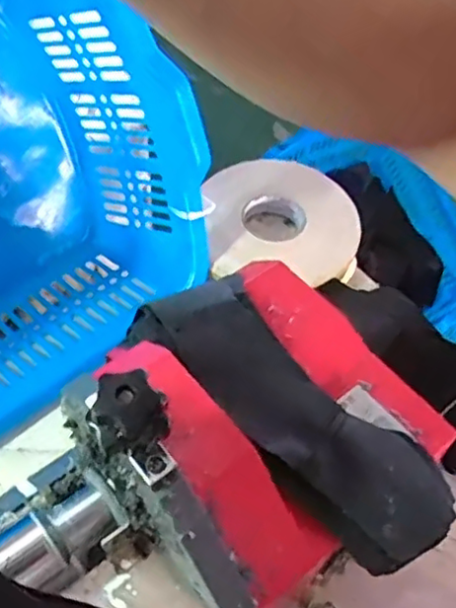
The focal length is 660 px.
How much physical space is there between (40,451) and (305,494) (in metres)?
0.33

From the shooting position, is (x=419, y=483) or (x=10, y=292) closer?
(x=419, y=483)

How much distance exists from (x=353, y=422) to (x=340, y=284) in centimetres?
31.4

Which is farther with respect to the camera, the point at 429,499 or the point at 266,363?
the point at 266,363

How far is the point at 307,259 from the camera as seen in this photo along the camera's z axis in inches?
30.96

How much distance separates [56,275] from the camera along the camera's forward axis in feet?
2.82

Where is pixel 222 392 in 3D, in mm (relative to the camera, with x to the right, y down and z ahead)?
(-4, 66, 489)

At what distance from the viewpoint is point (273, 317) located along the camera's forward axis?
1.823 feet

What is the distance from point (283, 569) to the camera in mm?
430

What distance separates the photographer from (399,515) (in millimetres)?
458

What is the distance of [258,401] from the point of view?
490mm

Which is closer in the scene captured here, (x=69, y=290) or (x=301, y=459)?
(x=301, y=459)

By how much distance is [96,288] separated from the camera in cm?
80.6

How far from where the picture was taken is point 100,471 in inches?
16.84

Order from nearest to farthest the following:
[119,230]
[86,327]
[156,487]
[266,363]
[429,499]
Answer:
[156,487]
[429,499]
[266,363]
[86,327]
[119,230]

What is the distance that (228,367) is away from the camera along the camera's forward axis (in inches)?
19.77

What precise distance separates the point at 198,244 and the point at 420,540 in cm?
42.0

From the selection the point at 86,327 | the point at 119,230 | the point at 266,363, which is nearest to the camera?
the point at 266,363

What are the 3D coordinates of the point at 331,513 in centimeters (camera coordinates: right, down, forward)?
(7.1, 14.5, 45.6)

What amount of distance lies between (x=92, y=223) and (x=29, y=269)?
0.10 meters

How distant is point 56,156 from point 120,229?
116 millimetres

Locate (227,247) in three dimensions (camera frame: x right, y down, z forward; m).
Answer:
(-0.001, -0.069, 0.806)

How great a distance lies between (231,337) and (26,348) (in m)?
0.32
